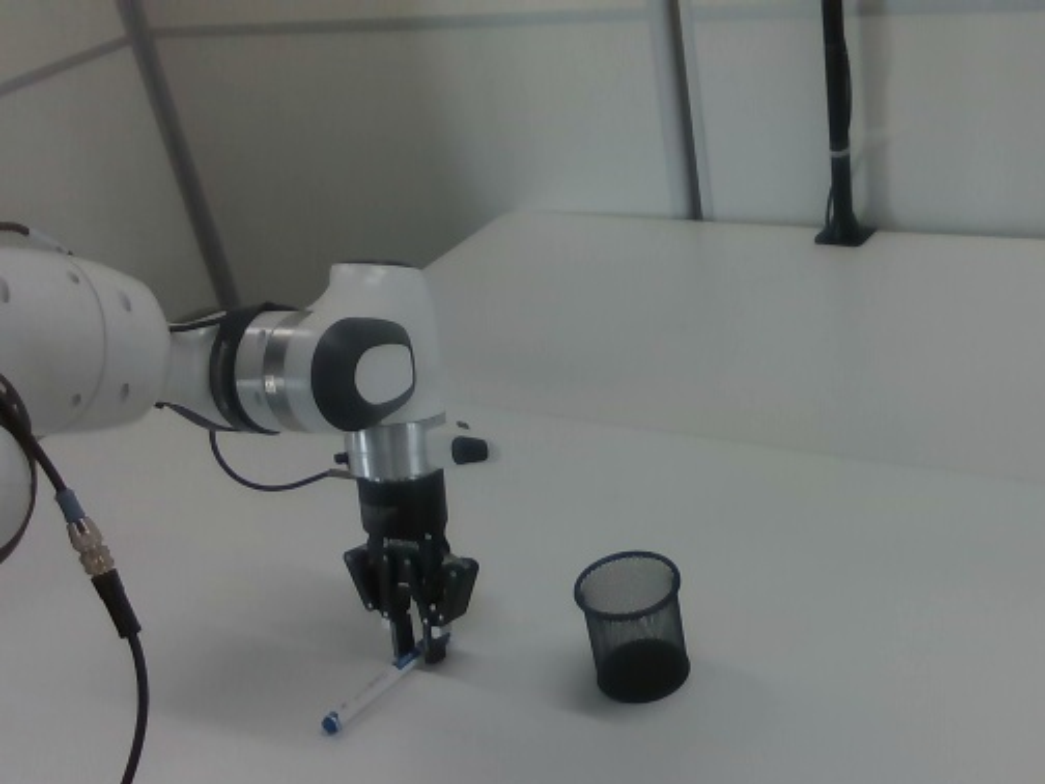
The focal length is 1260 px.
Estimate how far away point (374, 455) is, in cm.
105.8
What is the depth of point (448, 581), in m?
1.096
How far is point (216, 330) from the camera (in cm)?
98.9
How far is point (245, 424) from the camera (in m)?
1.003
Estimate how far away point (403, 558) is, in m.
1.105
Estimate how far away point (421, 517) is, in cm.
108.7
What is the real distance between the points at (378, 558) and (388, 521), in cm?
5.6
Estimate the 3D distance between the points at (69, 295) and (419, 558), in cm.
43.9
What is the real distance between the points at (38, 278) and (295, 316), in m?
0.278
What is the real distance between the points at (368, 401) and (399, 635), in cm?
26.7
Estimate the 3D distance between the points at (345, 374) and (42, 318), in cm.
27.4
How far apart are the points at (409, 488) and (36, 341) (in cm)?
40.7
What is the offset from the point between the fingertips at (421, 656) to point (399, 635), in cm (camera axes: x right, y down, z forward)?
-2.0, -2.0, -0.5
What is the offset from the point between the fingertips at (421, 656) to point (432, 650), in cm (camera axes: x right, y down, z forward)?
1.4, -0.9, -2.3
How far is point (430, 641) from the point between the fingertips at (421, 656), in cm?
3.4
